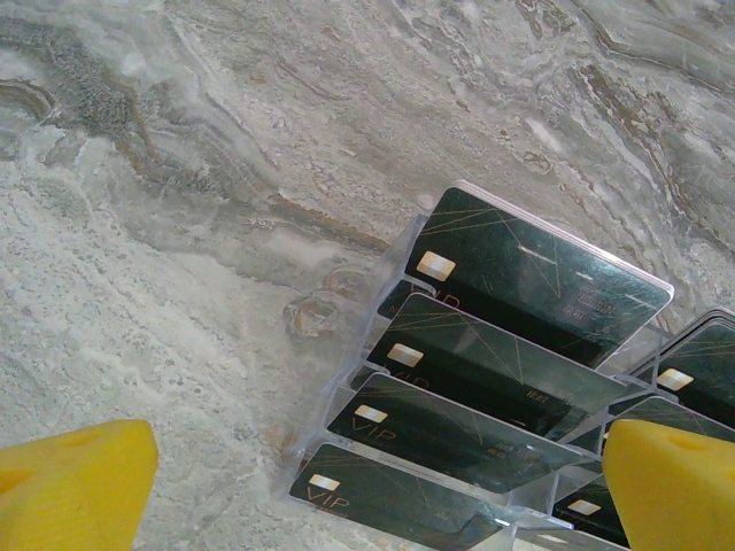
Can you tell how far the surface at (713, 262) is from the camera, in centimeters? 32.7 cm.
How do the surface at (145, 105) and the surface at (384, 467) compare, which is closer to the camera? The surface at (384, 467).
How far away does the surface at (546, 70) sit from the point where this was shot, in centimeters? 33.8 cm.
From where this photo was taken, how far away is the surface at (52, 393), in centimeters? 18.5 cm.
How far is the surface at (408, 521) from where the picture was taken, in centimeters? 19.1 cm.
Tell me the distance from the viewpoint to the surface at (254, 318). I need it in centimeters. 21.9 cm.
